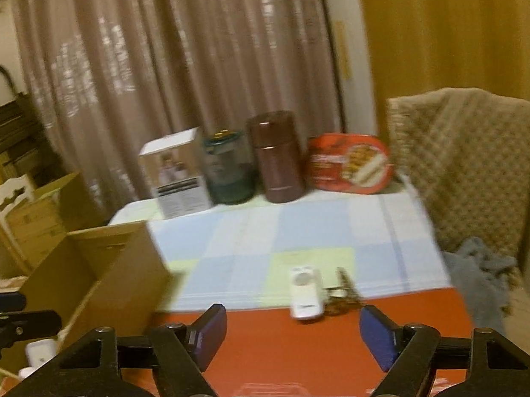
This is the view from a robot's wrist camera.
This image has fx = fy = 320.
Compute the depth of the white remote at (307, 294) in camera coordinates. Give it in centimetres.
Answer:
46.2 cm.
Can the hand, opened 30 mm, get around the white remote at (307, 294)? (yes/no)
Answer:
No.
